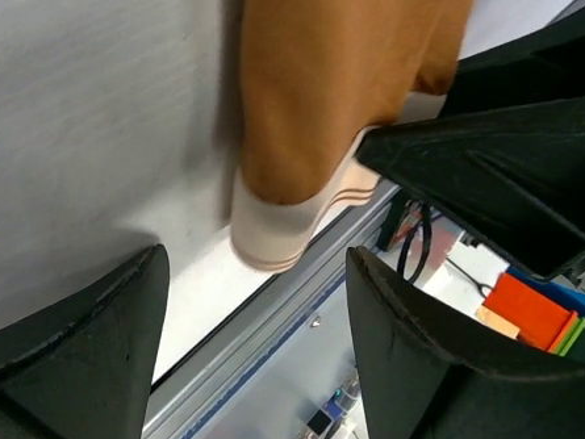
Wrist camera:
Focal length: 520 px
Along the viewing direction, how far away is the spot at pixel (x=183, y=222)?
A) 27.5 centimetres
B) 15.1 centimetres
B
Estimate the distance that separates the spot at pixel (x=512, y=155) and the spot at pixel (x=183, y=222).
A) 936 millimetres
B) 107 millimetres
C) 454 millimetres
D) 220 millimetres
B
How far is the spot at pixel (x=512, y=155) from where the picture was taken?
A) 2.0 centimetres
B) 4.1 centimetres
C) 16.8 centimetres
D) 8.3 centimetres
C
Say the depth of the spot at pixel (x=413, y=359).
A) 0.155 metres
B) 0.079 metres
B
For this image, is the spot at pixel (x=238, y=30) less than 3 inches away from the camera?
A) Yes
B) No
B
